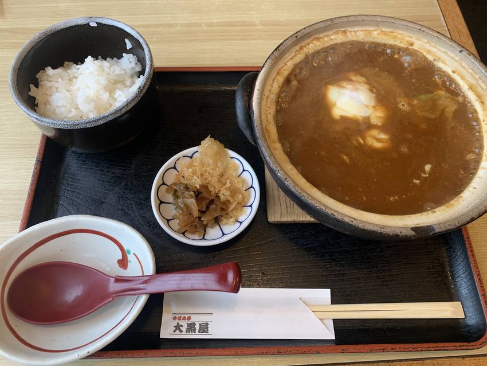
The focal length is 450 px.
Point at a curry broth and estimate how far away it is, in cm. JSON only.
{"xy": [378, 127], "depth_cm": 37.0}
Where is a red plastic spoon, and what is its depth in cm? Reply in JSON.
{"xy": [99, 289], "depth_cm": 34.3}
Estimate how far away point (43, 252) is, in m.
0.355
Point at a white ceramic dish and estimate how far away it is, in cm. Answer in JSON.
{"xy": [218, 230], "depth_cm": 37.8}
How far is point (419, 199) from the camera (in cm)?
33.5
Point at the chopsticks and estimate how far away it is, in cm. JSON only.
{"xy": [390, 310], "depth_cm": 34.8}
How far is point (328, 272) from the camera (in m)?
0.368
